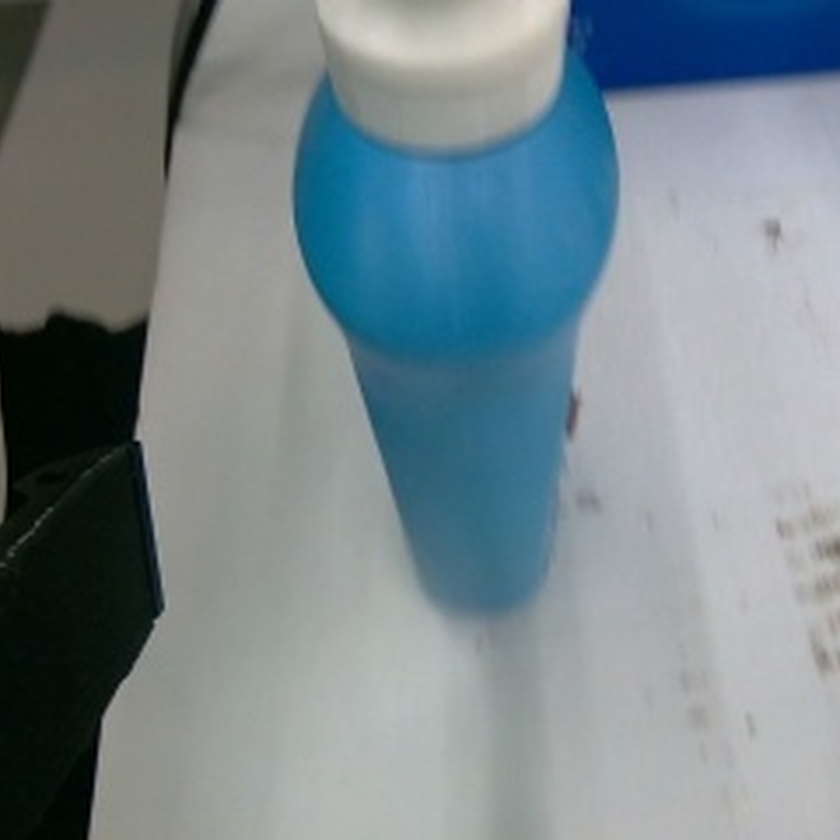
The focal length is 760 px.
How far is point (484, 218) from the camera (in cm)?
10.3
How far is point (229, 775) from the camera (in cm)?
22.7
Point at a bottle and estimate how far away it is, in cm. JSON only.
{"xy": [456, 166], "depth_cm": 10.1}
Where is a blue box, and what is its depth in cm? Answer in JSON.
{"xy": [649, 43], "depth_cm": 32.5}
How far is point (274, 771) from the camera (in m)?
0.227
